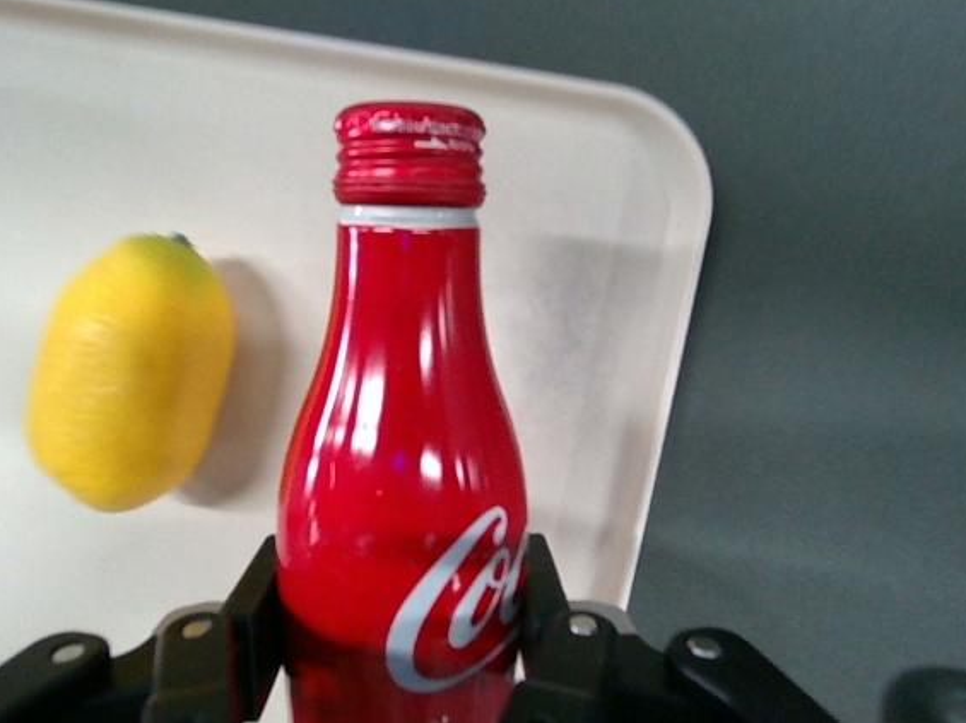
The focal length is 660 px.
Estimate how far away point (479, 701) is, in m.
0.118
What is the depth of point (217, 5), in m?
0.220
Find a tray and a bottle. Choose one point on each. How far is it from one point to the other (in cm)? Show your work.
Tray: at (57, 125), depth ≈ 22.6 cm
Bottle: at (402, 494), depth ≈ 10.6 cm
Gap in the image plane ≈ 16.1 cm
Depth gap = 22.6 - 10.6 = 12.0 cm
Total distance = sqrt(gap in the image plane^2 + depth gap^2) = sqrt(16.1^2 + 12.0^2) = 20.1 cm
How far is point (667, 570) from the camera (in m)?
0.212
